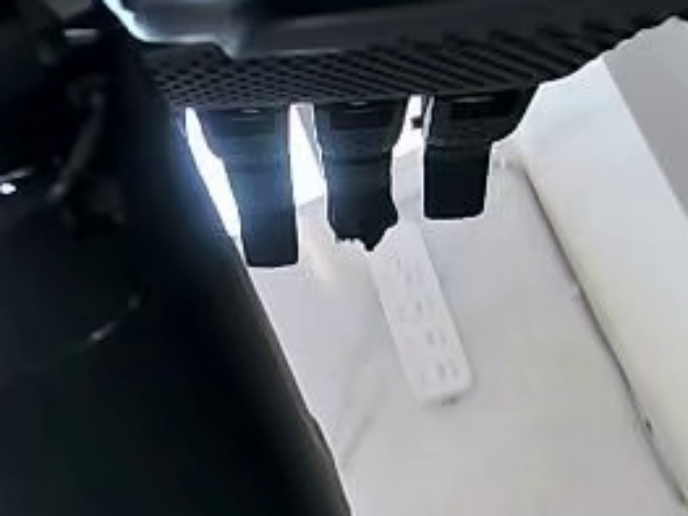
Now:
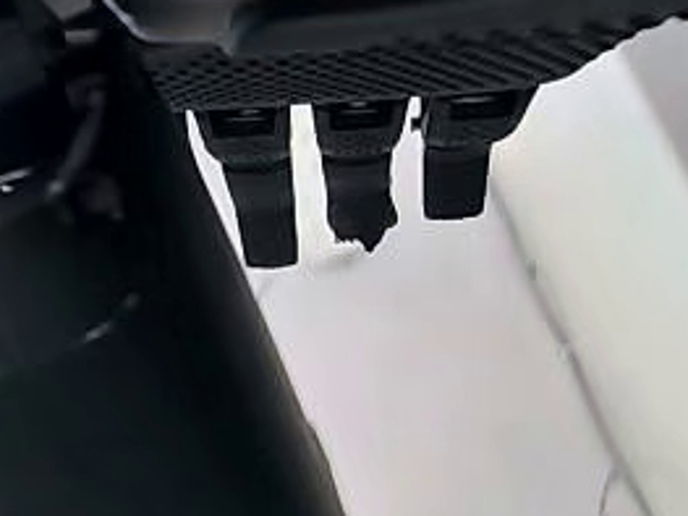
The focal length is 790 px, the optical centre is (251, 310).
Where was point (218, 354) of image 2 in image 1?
on the gripper
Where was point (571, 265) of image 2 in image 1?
out of view
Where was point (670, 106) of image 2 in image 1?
out of view
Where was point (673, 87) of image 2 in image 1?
out of view
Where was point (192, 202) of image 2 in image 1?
on the gripper
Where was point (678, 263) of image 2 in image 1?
out of view
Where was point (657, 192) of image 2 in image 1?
out of view
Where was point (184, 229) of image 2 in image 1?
on the gripper
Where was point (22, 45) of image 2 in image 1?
on the gripper
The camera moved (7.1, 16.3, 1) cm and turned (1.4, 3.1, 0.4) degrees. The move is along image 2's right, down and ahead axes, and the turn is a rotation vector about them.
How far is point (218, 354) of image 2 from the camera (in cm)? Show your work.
Same point in image 1: it moves with the camera, so can't triangulate
Estimated depth: about 7.2 cm
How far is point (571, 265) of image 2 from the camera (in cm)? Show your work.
Same point in image 1: out of view, so can't triangulate
Estimated depth: about 57.0 cm
